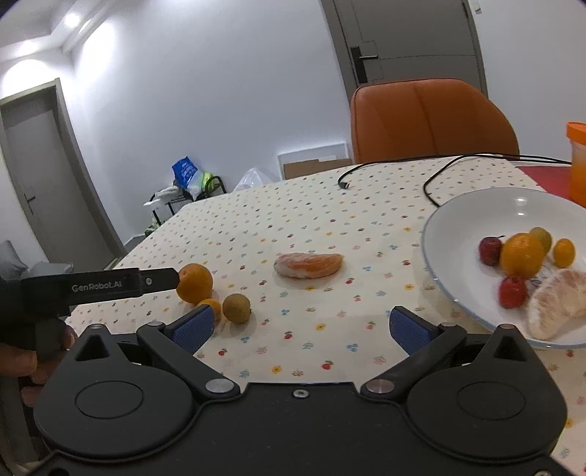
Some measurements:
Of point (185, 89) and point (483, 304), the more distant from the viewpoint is point (185, 89).
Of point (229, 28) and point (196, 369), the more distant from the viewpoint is point (229, 28).
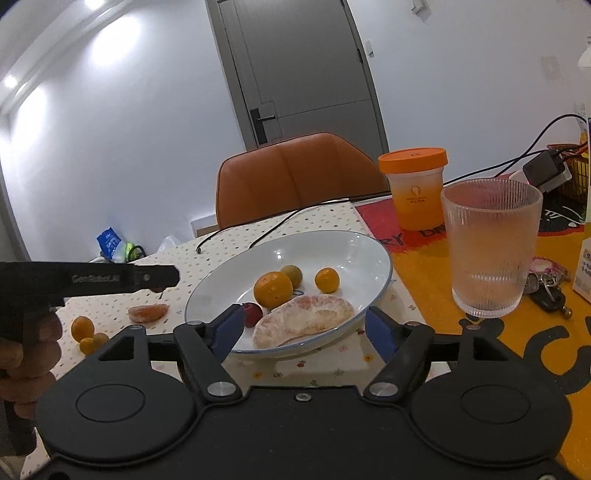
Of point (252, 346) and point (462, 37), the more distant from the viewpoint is point (462, 37).
